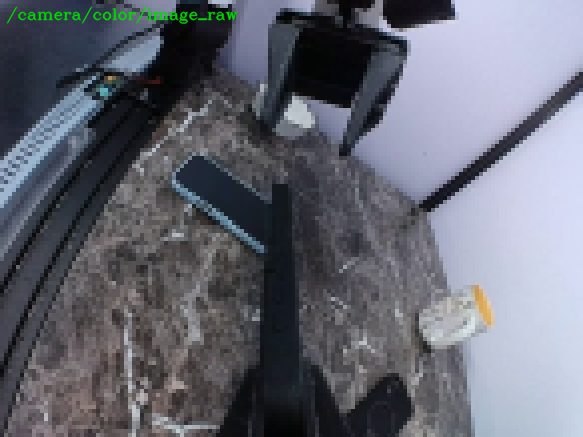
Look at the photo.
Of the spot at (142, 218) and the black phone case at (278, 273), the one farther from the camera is the spot at (142, 218).
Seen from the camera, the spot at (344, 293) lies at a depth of 0.432 m.
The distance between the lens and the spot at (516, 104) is 0.625 m.
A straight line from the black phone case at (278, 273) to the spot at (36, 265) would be 0.235 m long.
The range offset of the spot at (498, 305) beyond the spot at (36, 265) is 0.355 m.
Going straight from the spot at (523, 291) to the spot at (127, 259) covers 0.725 m.
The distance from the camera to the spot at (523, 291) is 0.525 m.
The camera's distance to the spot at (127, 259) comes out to 0.271 m.
